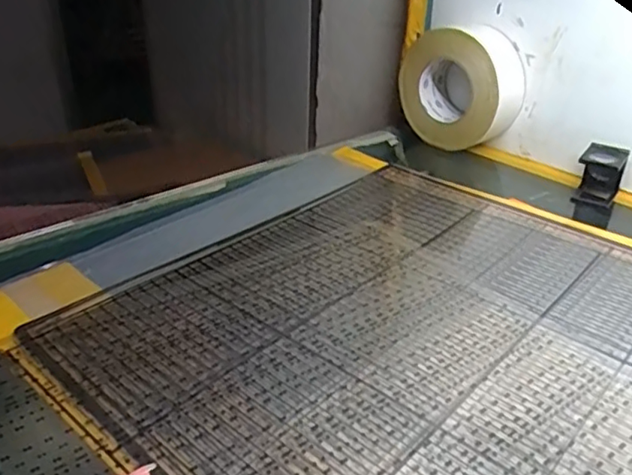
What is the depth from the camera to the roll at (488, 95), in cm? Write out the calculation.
Opposite edges: (398, 87), (525, 87)
Real size parallel to the image plane ≈ 15.4 cm
Size in the image = 525 − 398 = 127 px
Focal length ≈ 600 px
Distance = focal length × real size ÷ size in the image = 600 × 15.4 ÷ 127 = 72.8 cm
